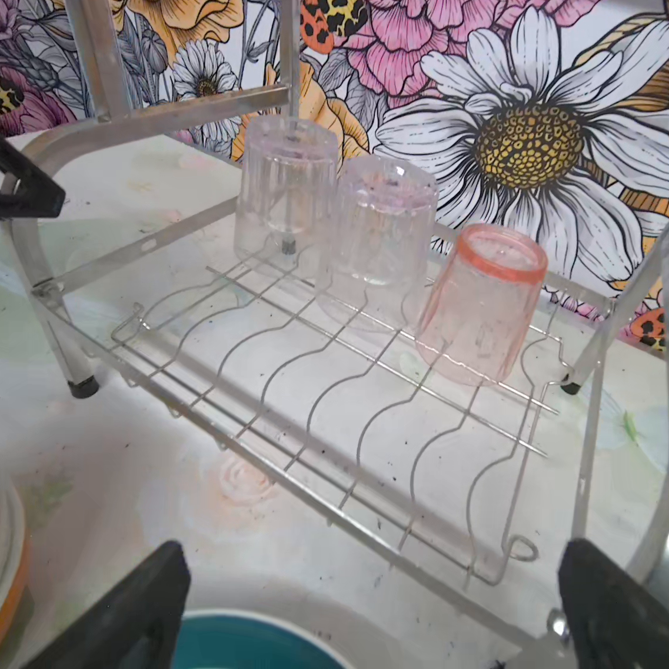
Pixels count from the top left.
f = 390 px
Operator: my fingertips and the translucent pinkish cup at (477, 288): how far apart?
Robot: The gap is 6.8 inches.
